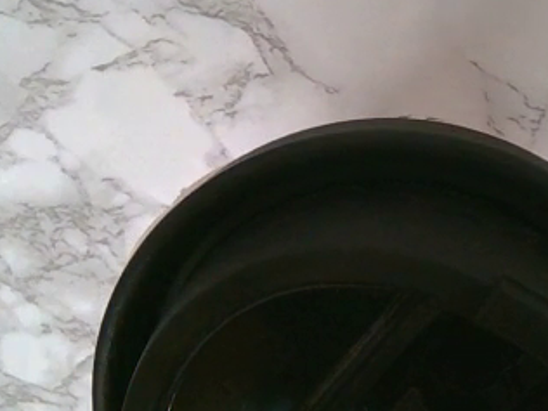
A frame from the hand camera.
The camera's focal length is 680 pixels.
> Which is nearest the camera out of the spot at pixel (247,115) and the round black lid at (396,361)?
The round black lid at (396,361)
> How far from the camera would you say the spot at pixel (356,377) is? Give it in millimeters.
~82 millimeters
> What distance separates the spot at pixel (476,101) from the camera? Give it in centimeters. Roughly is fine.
~20 centimeters
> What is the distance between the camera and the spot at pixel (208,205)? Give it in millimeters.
~95 millimeters
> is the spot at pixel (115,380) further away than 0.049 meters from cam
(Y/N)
Y
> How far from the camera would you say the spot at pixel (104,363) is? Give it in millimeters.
~103 millimeters
